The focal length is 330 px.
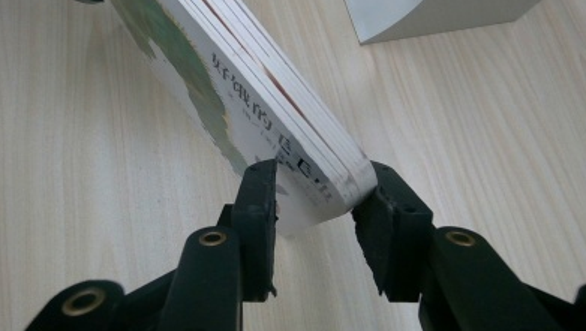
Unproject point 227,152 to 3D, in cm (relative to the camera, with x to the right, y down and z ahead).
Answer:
(-3.8, -0.8, 18.5)

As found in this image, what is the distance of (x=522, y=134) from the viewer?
23.9 centimetres

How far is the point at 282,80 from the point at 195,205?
0.432ft

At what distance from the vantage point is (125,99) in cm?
20.6

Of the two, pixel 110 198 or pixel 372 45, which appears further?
pixel 372 45

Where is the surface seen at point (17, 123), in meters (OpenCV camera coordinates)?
(-0.168, -0.026, 0.193)

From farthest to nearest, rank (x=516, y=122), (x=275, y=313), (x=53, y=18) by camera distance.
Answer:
(x=516, y=122) > (x=53, y=18) > (x=275, y=313)

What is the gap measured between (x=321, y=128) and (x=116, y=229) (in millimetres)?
156

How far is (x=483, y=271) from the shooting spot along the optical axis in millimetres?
61

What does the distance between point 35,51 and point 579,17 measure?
415 mm

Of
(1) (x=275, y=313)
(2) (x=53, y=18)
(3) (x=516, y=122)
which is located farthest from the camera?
(3) (x=516, y=122)

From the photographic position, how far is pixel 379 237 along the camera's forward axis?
83 mm

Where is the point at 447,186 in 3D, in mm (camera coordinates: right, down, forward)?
(103, 14, 220)

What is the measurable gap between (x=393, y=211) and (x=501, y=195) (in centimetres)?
19.0

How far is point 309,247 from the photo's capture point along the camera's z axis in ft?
0.648

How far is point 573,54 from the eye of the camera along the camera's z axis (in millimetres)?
265

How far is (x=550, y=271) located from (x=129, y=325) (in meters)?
0.256

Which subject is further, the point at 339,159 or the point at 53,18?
the point at 53,18

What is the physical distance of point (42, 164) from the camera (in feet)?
0.621

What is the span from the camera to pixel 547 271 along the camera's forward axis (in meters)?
0.214

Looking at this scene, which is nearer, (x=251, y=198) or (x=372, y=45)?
(x=251, y=198)

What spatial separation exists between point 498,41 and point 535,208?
5.20 inches

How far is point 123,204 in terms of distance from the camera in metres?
0.190
